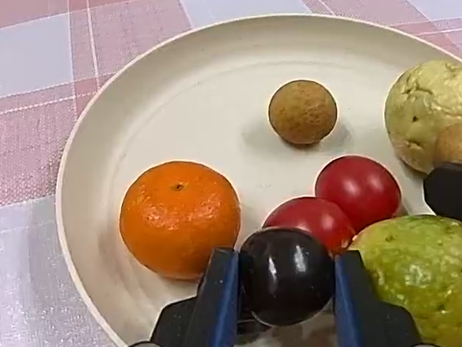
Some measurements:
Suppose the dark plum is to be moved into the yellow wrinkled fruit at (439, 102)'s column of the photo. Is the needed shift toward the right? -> yes
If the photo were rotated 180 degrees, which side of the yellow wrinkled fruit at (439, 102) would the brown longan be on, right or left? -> right
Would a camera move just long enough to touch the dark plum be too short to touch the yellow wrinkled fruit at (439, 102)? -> yes
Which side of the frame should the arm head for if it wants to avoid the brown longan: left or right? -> left
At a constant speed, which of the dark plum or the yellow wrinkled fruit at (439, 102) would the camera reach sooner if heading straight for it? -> the dark plum
